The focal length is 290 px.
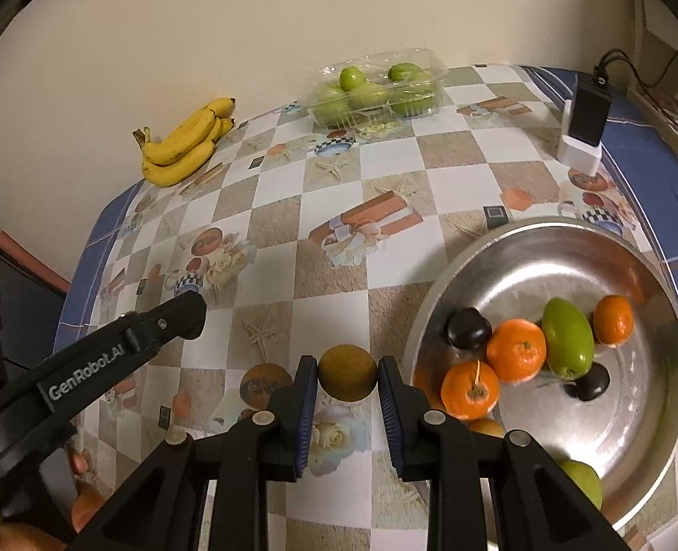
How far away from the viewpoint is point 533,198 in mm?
211

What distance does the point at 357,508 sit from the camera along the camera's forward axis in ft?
0.491

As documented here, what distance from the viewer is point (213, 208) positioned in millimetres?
354

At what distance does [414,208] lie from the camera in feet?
0.809

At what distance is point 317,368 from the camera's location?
12.3 cm

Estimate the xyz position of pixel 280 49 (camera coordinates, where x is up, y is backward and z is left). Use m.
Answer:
(0.372, -0.356, 0.096)

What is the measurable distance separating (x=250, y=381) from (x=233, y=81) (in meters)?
0.482

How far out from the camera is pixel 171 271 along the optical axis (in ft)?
1.079

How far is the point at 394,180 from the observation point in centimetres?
27.0

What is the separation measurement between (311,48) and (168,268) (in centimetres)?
40.2

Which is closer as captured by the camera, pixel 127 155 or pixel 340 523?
pixel 340 523

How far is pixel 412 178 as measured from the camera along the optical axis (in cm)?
26.4

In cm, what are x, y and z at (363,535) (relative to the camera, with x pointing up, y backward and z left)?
(-17.9, -13.7, -1.6)

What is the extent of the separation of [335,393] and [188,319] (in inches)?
3.71

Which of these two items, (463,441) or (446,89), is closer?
(463,441)

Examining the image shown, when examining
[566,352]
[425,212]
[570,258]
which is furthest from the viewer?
[425,212]

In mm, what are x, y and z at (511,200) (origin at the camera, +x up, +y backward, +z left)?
(69, -218, -154)

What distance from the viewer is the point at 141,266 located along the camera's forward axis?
368mm

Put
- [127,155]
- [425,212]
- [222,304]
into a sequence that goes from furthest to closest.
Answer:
1. [127,155]
2. [222,304]
3. [425,212]

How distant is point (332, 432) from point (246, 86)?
0.527 metres

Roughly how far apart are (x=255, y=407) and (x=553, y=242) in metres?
0.268

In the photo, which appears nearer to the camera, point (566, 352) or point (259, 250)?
point (566, 352)

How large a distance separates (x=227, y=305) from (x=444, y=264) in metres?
0.205
